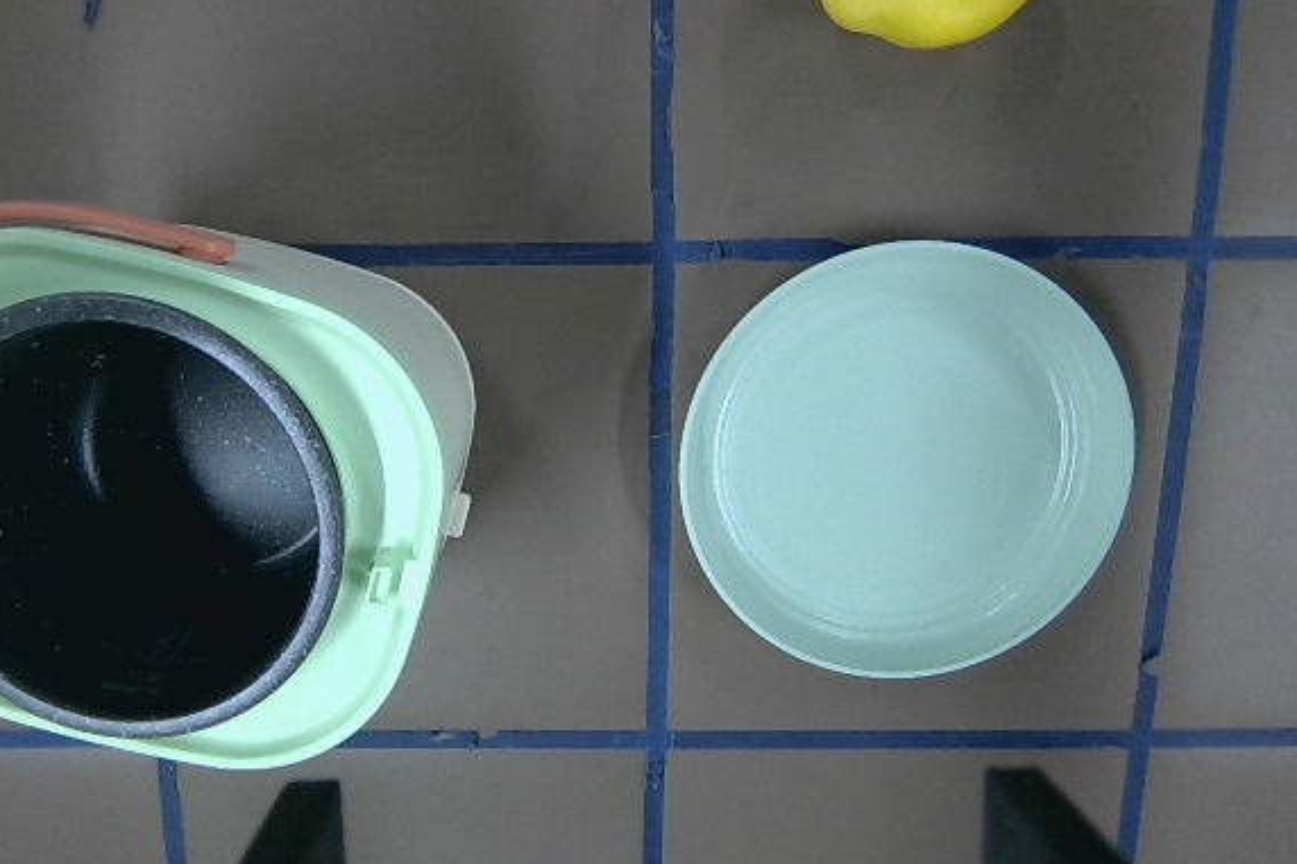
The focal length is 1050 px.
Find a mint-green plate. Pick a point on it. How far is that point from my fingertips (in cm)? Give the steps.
Where the fingertips would meet: pixel (658, 802), depth ≈ 16.0 cm
Mint-green plate: pixel (908, 450), depth ≈ 48.3 cm
Forward = object depth − fingertip depth = 48.3 − 16.0 = 32.3 cm
Right of the fingertips ≈ 13.7 cm
Down from the fingertips ≈ -4.1 cm
Straight-line distance = √(forward² + right² + down²) = √(32.3² + 13.7² + (-4.1)²) = 35.3 cm
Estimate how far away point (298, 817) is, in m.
0.13
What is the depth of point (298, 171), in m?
0.47
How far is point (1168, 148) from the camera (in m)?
0.46
